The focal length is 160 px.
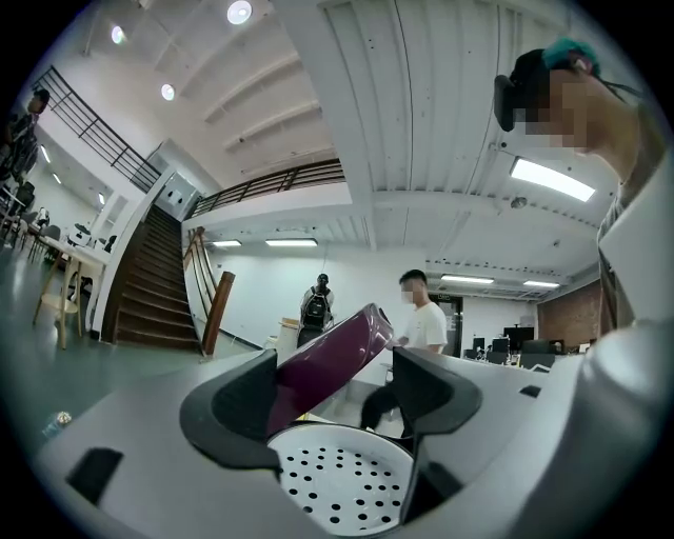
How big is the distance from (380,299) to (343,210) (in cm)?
162.4

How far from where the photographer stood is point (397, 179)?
5.585 feet

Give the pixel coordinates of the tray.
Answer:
[337,479]

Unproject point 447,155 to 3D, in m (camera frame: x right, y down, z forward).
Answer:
(1.139, -1.208, 1.232)

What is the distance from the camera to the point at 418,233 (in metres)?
2.562

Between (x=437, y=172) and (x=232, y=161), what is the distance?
7.740 meters

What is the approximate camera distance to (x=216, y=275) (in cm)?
422.9

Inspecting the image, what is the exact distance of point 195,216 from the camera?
3.935m

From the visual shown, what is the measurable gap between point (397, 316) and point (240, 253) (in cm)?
436.1

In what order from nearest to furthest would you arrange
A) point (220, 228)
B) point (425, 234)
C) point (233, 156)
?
point (425, 234) < point (220, 228) < point (233, 156)

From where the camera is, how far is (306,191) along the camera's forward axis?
7.557 feet

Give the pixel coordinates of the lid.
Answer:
(325, 359)

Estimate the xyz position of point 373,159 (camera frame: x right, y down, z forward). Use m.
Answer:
(0.404, -1.246, 1.528)

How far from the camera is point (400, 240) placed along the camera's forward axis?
2875mm

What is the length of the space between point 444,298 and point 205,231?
748.3 centimetres

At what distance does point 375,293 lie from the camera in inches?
109.51

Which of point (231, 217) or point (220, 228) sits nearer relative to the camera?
point (231, 217)

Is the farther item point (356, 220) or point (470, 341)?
point (470, 341)

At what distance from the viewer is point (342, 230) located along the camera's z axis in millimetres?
2970
